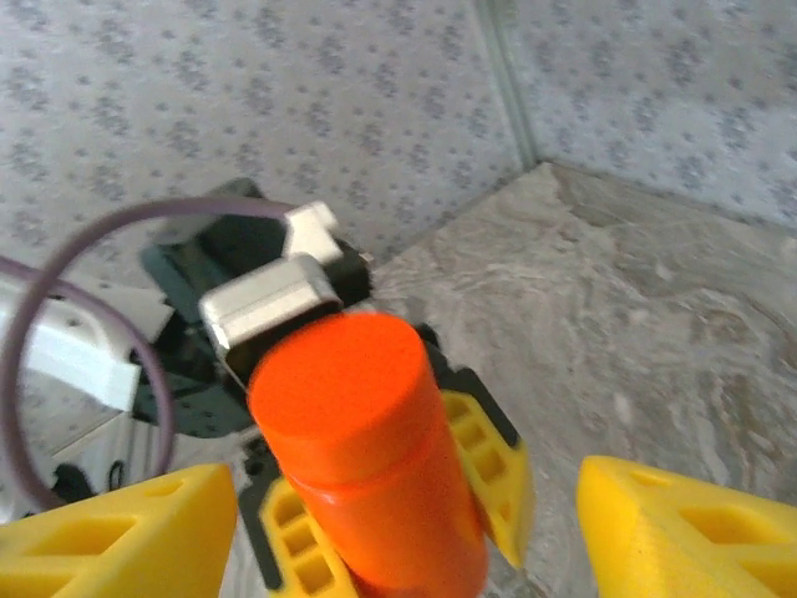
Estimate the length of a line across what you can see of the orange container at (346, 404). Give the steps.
Real span ≈ 4.5 cm
Opposite edges: (299, 492), (453, 439)
Span in the image = √((453 - 299)² + (492 - 439)²) = 163 px
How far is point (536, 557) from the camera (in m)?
0.356
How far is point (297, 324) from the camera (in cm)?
15.5
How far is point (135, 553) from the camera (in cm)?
6.2
